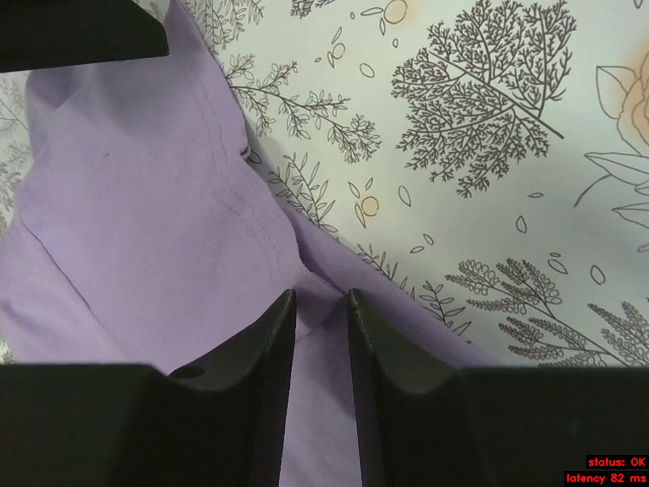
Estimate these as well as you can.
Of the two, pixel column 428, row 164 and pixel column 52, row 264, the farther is pixel column 52, row 264.
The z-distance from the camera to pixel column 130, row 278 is 220 mm.
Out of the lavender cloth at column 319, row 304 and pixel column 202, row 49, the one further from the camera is pixel column 202, row 49.
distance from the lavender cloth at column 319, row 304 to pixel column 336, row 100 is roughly 81 mm
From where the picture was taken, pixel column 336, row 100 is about 159 mm away.
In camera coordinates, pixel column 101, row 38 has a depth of 158 mm.
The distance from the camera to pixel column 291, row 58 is 170 mm.
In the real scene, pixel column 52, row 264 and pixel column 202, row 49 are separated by 171 mm, point to point.
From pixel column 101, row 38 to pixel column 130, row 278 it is 120 mm.
